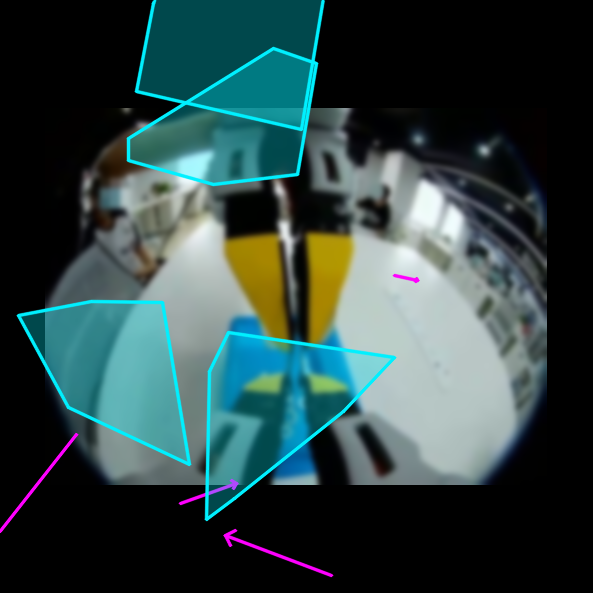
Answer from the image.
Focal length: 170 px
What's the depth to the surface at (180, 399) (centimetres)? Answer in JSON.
{"result_cm": 13.5}
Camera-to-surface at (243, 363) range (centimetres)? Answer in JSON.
{"result_cm": 18.6}
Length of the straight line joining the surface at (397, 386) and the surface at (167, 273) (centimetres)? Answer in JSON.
{"result_cm": 50.5}
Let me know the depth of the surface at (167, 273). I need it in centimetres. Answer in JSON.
{"result_cm": 29.8}
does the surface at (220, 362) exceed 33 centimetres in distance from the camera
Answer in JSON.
{"result": false}
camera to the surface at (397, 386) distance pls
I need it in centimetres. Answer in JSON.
{"result_cm": 19.2}
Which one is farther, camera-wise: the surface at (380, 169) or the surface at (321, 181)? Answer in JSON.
{"result": "surface at (380, 169)"}
